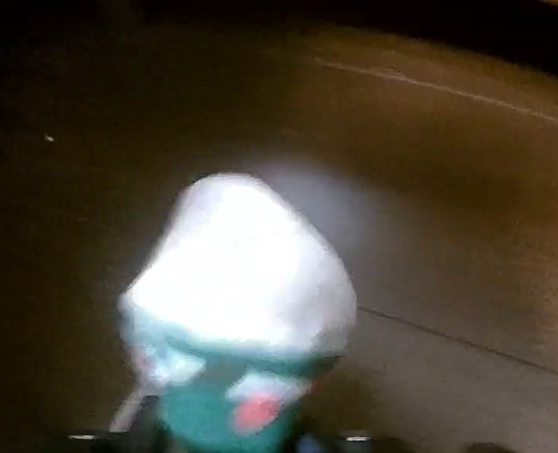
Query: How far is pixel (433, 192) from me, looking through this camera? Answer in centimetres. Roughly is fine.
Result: Approx. 32 cm.
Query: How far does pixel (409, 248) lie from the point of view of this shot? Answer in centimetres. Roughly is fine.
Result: Approx. 31 cm.
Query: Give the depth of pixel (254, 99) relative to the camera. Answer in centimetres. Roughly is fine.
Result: Approx. 36 cm.
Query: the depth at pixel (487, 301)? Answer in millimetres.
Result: Approx. 292 mm.
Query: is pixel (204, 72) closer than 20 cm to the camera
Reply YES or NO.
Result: NO.
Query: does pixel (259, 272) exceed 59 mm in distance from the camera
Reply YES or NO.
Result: YES.
